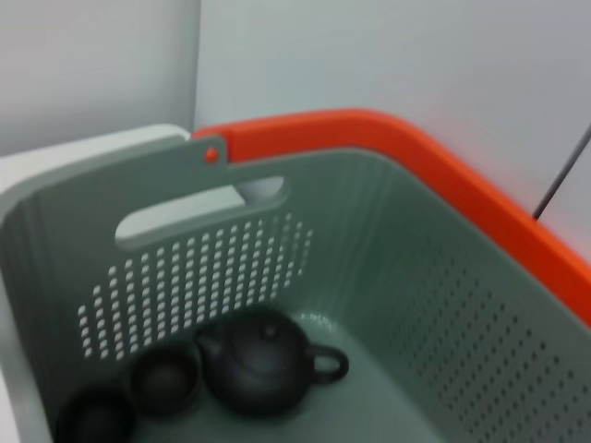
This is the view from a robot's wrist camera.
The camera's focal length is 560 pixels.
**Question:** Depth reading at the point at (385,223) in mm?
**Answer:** 399

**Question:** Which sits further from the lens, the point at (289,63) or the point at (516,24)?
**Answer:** point at (289,63)

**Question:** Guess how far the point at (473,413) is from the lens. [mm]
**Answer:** 391

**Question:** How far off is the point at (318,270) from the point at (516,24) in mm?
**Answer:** 232

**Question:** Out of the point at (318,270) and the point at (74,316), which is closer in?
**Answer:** point at (74,316)

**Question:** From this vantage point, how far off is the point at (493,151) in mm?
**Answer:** 328

